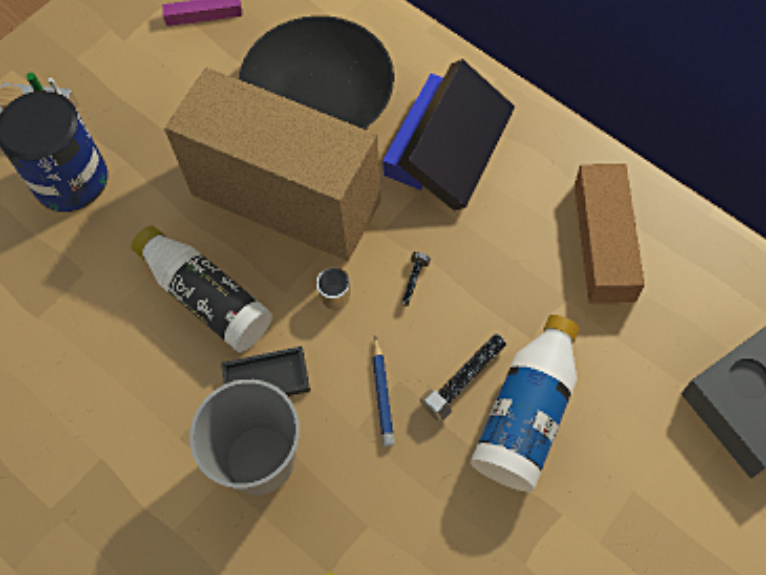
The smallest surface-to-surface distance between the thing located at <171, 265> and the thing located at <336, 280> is 4.6 cm.
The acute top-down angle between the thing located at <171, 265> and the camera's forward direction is 45 degrees.
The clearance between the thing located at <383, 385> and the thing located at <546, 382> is 7.1 cm.
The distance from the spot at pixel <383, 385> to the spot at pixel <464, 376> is 7.4 cm.
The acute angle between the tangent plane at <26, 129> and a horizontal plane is 0 degrees.
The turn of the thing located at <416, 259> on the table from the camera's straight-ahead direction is 22 degrees.
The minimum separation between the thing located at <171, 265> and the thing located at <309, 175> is 5.3 cm.
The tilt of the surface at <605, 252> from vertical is 90 degrees.
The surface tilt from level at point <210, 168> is 90 degrees.
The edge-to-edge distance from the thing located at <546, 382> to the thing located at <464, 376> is 1.7 cm.
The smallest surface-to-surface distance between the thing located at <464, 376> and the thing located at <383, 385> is 2.7 cm.
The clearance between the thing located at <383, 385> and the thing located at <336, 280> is 4.2 cm.
